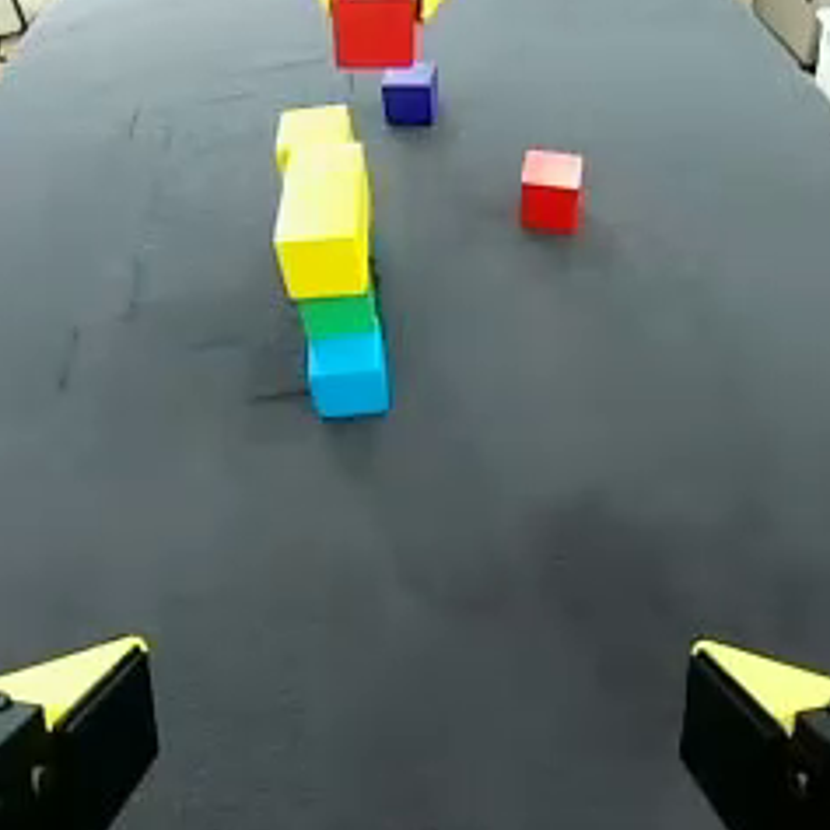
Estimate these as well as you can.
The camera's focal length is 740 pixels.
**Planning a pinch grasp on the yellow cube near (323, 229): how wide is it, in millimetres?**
~34 millimetres

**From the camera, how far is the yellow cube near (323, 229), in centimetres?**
~26.5 centimetres

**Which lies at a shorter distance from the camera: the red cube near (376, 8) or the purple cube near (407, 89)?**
The red cube

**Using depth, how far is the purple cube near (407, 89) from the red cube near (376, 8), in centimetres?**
~18.4 centimetres

